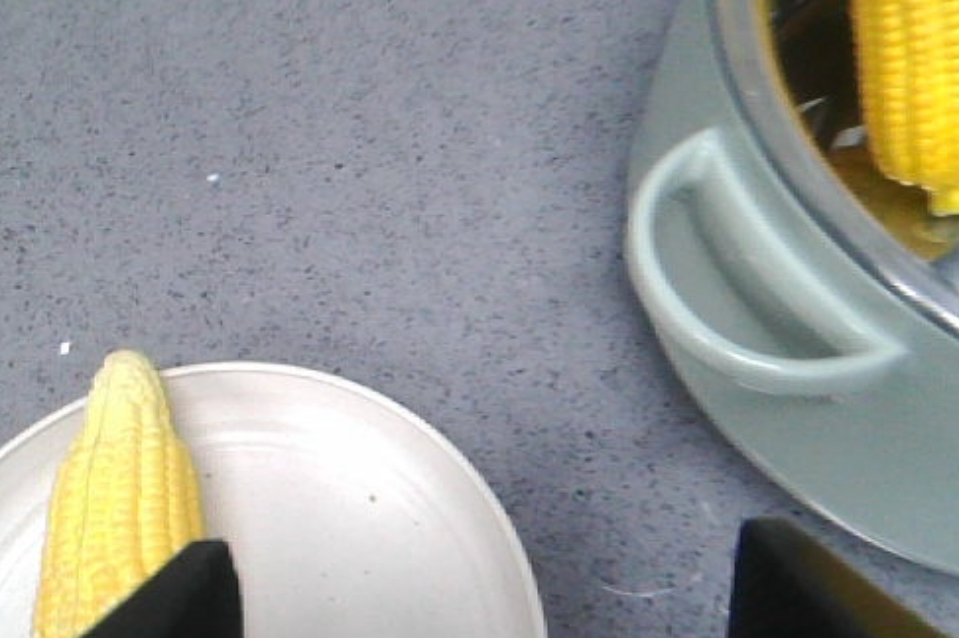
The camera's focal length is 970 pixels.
Question: What's the along-axis gap between the gripper tips and the pot? Measure in metres.
Answer: Approximately 0.10 meters

Question: how far is the pot off the gripper centerline, left or right? Measure in metres.
Answer: Right: 0.10 meters

